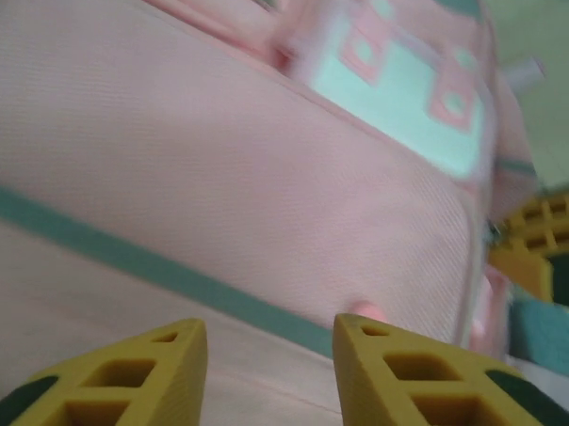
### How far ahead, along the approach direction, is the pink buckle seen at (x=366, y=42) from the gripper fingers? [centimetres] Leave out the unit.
14.6

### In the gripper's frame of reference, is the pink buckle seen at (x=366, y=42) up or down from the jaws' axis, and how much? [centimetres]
up: 6.1

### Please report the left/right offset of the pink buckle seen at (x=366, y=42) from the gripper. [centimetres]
right: 5.4

